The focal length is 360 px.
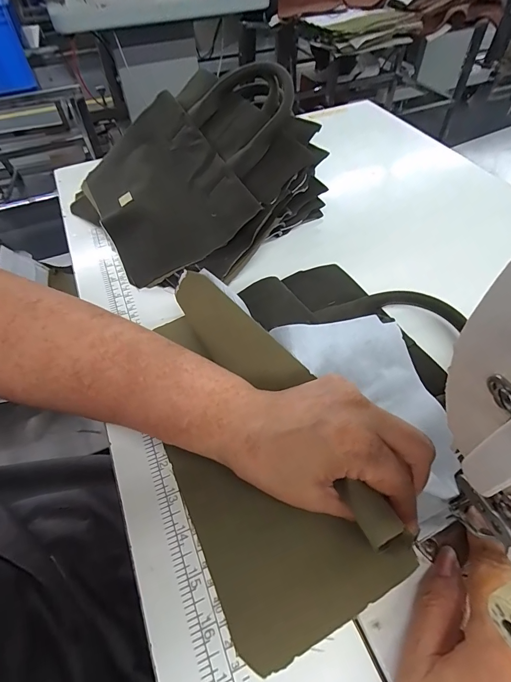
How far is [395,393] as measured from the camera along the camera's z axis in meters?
0.27

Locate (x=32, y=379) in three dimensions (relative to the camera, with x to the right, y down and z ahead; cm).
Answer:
(-14.8, 2.5, 24.1)

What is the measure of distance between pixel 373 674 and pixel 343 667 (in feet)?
0.05

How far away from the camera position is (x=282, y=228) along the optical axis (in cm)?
39.9

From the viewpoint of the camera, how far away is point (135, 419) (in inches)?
9.17

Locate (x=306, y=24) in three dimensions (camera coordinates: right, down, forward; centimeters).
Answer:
(20.7, -128.1, 147.3)

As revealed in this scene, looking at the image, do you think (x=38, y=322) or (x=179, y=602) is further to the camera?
(x=38, y=322)

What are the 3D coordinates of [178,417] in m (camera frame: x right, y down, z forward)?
(-0.047, 0.047, 0.222)

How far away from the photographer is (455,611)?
0.607 ft

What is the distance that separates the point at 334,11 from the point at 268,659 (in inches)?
79.11

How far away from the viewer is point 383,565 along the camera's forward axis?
0.21 metres

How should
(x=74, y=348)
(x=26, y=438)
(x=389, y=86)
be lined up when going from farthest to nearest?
(x=389, y=86)
(x=26, y=438)
(x=74, y=348)

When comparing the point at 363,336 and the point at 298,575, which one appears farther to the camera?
the point at 363,336

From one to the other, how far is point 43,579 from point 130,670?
0.12 meters

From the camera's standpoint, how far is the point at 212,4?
4.483 feet

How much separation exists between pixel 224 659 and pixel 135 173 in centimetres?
45.5

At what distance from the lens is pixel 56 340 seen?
236 millimetres

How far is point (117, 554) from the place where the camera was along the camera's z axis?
0.38 m

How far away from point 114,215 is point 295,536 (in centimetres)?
36.7

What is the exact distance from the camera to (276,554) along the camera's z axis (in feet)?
0.73

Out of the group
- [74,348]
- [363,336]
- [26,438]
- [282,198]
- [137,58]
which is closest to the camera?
[74,348]

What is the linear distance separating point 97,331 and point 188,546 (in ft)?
0.48
